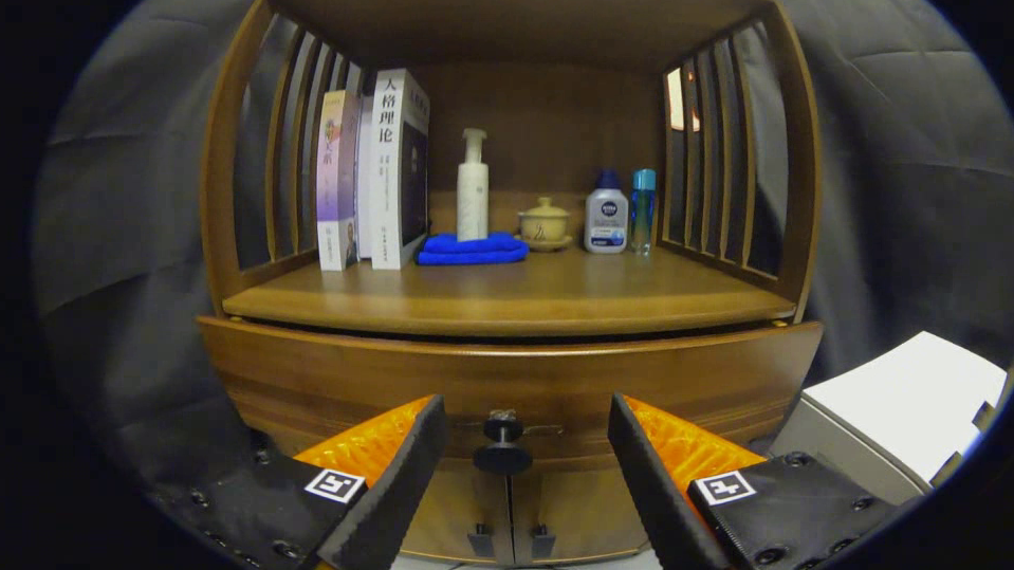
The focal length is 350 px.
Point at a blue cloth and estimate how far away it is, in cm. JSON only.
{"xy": [499, 241], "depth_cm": 42.2}
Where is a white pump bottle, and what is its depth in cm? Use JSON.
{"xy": [471, 188], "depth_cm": 45.6}
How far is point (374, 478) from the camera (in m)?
0.074
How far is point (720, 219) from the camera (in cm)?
40.0
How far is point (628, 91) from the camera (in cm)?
54.2
